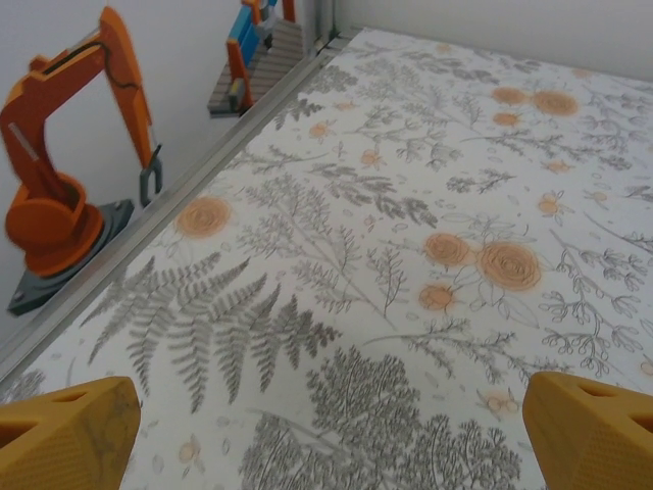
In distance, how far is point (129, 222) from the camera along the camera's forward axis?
353 mm

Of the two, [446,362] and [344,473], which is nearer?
[344,473]

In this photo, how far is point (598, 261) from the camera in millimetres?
261

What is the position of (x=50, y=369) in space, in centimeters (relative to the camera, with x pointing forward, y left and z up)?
(23.3, 15.9, -7.3)

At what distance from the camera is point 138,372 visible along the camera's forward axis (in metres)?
0.230

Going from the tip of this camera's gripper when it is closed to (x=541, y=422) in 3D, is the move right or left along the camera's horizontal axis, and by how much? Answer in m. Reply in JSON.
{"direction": "right", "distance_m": 0.046}

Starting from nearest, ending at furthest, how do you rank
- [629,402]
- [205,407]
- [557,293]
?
[629,402] → [205,407] → [557,293]

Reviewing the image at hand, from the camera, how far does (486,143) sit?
339 mm

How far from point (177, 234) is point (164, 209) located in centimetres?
3.6

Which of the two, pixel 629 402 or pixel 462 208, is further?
pixel 462 208

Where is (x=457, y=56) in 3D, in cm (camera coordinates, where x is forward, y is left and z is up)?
(43.0, -14.6, 20.3)

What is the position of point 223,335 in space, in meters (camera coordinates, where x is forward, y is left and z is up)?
(0.241, 0.059, -0.054)

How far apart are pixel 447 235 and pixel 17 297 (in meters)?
0.308

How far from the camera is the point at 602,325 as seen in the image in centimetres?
23.4

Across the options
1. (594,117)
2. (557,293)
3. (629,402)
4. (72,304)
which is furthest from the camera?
(594,117)

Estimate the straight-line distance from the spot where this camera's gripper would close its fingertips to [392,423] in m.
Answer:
0.131

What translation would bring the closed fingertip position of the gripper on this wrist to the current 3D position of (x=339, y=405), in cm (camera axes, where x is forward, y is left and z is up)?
(12.0, -0.7, -5.0)

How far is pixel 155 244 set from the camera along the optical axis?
28.7cm

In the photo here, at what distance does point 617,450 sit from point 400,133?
31.6 centimetres

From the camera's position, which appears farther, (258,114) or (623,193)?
(258,114)

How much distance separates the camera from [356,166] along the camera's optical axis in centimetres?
32.8

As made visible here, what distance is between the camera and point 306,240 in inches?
11.14

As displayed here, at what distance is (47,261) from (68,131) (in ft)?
0.321

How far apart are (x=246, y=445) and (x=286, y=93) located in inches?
13.05

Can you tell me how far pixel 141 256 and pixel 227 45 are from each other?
0.239 meters

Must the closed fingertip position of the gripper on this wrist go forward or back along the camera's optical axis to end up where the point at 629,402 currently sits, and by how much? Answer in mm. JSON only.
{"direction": "back", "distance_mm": 20}

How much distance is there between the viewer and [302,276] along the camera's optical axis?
26.5 cm
